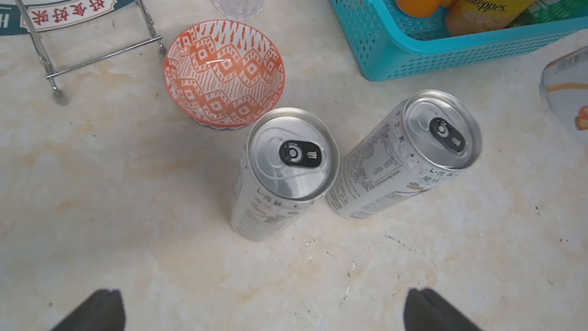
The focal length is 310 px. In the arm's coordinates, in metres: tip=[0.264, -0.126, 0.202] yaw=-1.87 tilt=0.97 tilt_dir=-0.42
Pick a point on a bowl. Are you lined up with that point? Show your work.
Bowl: at (224, 66)
Where the gripper would land if lowered vertically: (218, 297)
Gap right in the picture: about -0.005 m
Gap up in the picture: about 0.210 m
Picture right, in the arm's axes = (cos(yaw), sin(yaw)) = (cos(-1.87), sin(-1.87)) = (-0.295, -0.956)
Picture up, in the arm's axes = (-sin(yaw), cos(yaw)) = (0.956, -0.295)
Move = gap right * picture right + gap up * picture up = -0.005 * (-0.295, -0.956) + 0.210 * (0.956, -0.295) = (0.202, -0.057) m
Goal = tip + move = (0.264, -0.126) + (0.202, -0.057) = (0.466, -0.183) m
Length of the move = sqrt(0.202^2 + (-0.057)^2) = 0.210 m
Lined up (within 0.02 m)? 0.210 >= 0.02, so no
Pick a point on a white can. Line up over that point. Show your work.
White can: at (423, 146)
Where the gripper would land if lowered vertically: (218, 297)
Gap right in the picture: about 0.112 m
Gap up in the picture: about 0.075 m
Picture right, in the arm's axes = (cos(yaw), sin(yaw)) = (cos(-1.87), sin(-1.87)) = (-0.295, -0.956)
Picture up, in the arm's axes = (-sin(yaw), cos(yaw)) = (0.956, -0.295)
Move = gap right * picture right + gap up * picture up = 0.112 * (-0.295, -0.956) + 0.075 * (0.956, -0.295) = (0.039, -0.129) m
Goal = tip + move = (0.264, -0.126) + (0.039, -0.129) = (0.303, -0.255) m
Length of the move = sqrt(0.039^2 + (-0.129)^2) = 0.135 m
Lined up already (within 0.02 m)? 0.135 >= 0.02, so no
